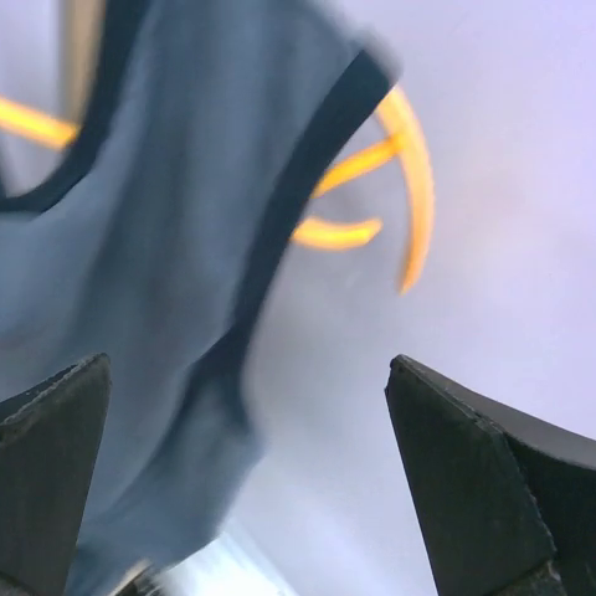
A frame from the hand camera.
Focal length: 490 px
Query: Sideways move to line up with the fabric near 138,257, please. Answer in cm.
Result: It's 3.7 cm to the left.
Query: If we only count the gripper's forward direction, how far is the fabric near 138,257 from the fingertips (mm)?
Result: Approx. 41 mm.
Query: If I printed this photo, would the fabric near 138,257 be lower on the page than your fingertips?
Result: No.
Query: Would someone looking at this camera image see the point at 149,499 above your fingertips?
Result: No.
